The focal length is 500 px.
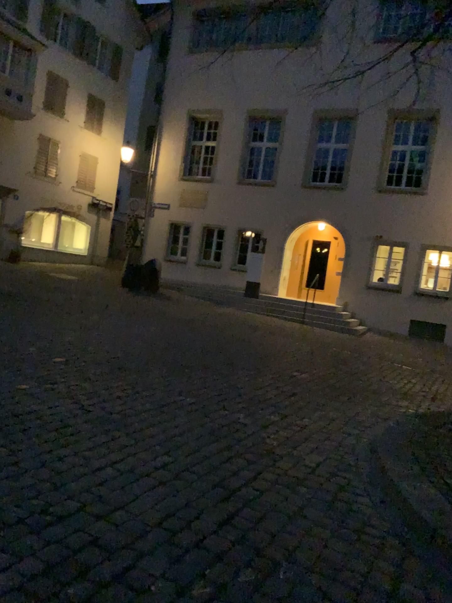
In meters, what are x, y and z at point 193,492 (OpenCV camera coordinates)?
(-0.18, 1.13, 2.88)

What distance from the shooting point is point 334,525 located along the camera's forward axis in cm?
274

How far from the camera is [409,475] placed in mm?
3443

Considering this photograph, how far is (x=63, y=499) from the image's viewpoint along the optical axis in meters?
2.56

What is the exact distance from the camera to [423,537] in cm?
268

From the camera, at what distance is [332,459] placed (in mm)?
3746

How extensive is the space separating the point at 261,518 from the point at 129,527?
728 millimetres

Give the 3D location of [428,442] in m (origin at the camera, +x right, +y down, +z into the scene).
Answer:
(1.65, 1.20, 4.06)

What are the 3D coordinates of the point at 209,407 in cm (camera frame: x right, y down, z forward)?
(-14, 104, 463)

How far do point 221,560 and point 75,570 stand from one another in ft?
2.11

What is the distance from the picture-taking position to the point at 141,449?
3363mm

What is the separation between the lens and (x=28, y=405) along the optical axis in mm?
3828

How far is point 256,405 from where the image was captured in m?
4.98

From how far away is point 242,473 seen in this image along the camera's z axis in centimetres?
327
